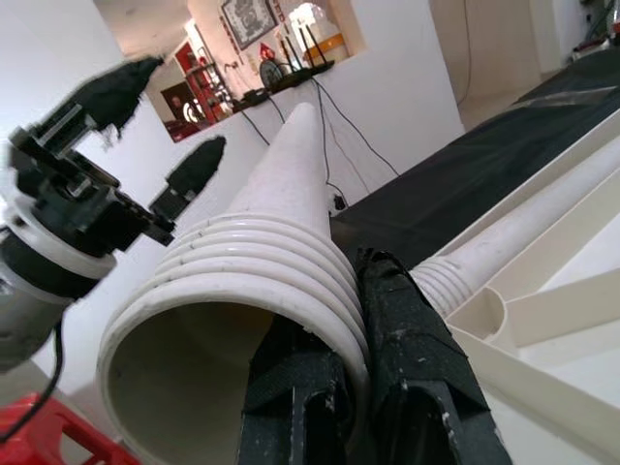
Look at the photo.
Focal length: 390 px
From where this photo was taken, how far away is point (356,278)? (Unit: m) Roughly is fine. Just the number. 0.08
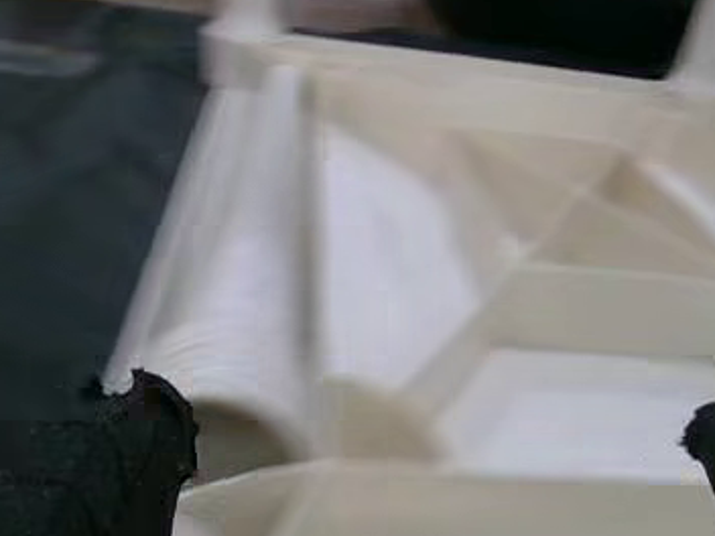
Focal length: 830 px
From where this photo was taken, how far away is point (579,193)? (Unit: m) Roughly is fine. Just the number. 0.38
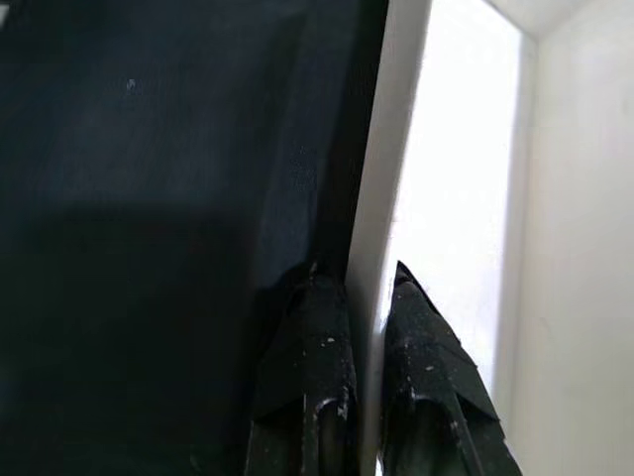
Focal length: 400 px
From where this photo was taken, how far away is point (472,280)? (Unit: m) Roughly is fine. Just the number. 0.14
